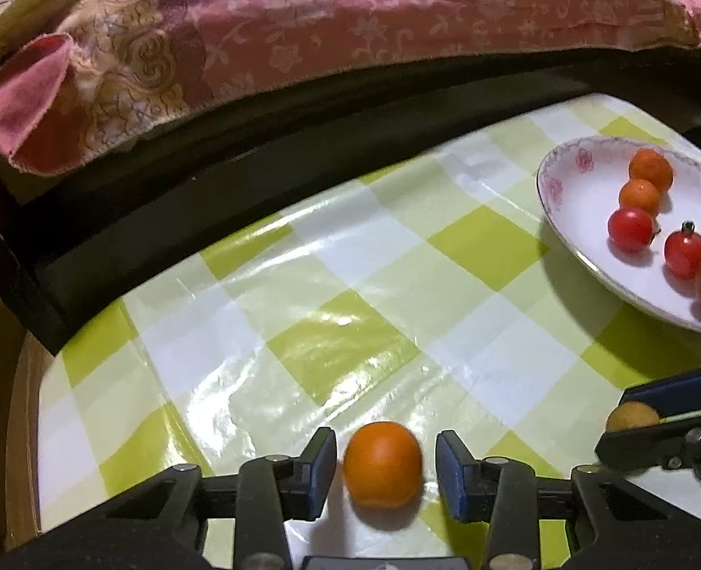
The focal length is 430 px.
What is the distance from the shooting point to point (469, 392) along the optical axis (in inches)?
7.31

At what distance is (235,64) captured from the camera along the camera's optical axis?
0.780 ft

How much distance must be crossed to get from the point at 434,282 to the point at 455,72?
0.632ft

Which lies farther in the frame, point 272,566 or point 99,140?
point 99,140

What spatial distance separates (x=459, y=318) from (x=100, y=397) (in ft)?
0.665

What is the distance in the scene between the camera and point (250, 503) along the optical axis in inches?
3.05

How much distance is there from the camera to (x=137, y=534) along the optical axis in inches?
2.32

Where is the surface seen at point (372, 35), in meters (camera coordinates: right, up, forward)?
(0.012, 0.174, 0.258)

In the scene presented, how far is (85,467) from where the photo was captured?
6.87 inches

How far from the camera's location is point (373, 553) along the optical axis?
0.140 m

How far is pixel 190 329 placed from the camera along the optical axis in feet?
0.740

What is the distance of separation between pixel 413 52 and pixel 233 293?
21.3 cm

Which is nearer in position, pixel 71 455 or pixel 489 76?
pixel 71 455

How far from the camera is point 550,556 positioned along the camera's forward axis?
125 millimetres

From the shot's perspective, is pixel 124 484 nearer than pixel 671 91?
Yes

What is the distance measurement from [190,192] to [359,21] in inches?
6.24

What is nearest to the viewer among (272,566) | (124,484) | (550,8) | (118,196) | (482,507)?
(272,566)

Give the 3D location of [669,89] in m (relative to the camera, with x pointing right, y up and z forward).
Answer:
(0.454, 0.311, 0.444)

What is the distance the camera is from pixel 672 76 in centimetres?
42.9

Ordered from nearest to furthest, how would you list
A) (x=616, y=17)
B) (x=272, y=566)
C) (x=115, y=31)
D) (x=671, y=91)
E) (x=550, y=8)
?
(x=272, y=566) < (x=115, y=31) < (x=550, y=8) < (x=616, y=17) < (x=671, y=91)

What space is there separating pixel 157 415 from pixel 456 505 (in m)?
0.156

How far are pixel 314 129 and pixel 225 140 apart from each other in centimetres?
6.0

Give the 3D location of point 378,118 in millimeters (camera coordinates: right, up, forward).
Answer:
(18, 120, 287)
